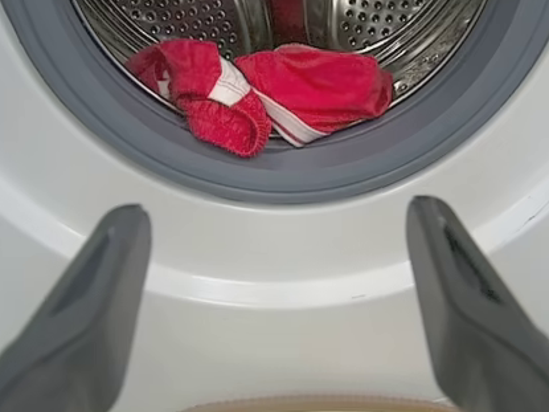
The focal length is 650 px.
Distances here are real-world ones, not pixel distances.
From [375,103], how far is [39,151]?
0.227m

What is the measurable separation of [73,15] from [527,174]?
1.008 feet

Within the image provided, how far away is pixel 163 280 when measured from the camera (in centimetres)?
46.0

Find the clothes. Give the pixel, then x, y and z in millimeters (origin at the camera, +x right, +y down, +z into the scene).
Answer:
(259,90), at (-11, -83, 466)

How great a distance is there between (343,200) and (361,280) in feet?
0.207

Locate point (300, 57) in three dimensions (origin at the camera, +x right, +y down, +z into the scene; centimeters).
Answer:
(1.9, -10.6, 46.2)

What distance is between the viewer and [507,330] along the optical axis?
0.077 meters

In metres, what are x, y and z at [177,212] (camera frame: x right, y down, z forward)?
(-0.064, 0.004, 0.439)

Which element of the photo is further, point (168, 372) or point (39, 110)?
point (168, 372)

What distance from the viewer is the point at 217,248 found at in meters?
0.457

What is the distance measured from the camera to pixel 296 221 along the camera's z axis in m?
0.449

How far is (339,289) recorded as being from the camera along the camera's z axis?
0.470m

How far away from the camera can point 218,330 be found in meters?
0.479

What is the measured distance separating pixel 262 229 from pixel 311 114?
0.090m

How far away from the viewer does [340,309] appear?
0.471m

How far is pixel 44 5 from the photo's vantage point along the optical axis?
351 mm
